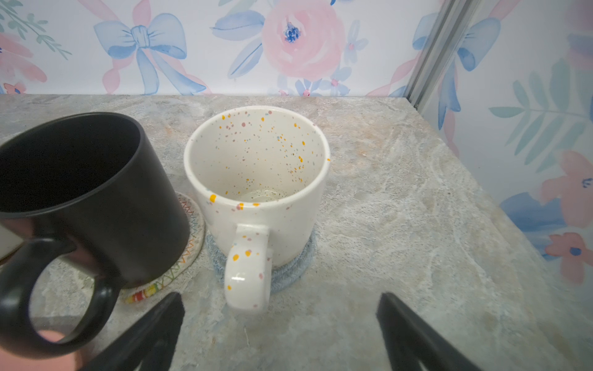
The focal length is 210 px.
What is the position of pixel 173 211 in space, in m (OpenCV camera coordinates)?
(-0.087, 0.019, 0.166)

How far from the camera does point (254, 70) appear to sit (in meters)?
0.384

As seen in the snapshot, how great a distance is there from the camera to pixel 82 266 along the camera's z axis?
0.133m

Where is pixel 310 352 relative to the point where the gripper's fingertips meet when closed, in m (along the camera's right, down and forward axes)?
(0.019, 0.060, 0.053)

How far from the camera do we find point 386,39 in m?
0.361

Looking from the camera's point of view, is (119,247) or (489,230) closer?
(119,247)

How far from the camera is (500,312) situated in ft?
0.548

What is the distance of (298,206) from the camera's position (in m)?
0.107

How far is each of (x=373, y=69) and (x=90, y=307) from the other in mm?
480

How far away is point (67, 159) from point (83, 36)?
322 mm

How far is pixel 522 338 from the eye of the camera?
15.6cm

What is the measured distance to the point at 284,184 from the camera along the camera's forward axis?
20.1 cm

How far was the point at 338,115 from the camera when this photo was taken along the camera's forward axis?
0.356 metres

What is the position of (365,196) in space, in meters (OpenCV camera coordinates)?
(0.096, 0.012, 0.241)

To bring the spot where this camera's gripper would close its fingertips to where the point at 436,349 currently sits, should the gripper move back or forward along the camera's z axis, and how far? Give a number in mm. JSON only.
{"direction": "back", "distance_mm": 33}

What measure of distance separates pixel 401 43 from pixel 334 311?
0.419m

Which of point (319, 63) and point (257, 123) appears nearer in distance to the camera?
point (257, 123)

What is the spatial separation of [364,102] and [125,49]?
42.6 cm

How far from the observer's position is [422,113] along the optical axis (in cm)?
42.8

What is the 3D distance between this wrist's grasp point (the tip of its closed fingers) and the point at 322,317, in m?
0.085

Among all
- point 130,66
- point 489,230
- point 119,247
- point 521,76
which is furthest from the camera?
point 130,66

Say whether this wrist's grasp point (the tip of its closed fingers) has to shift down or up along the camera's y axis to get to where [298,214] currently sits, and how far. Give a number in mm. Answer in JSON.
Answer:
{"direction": "up", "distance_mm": 36}

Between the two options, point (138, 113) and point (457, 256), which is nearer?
point (457, 256)

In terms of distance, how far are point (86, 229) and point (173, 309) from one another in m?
0.070

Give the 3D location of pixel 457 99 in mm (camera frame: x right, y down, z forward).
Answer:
(296, -137, 352)

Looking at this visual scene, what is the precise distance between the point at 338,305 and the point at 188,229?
0.148 metres

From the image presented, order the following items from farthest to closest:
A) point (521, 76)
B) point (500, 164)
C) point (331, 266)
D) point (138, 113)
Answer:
point (138, 113) > point (500, 164) > point (521, 76) > point (331, 266)
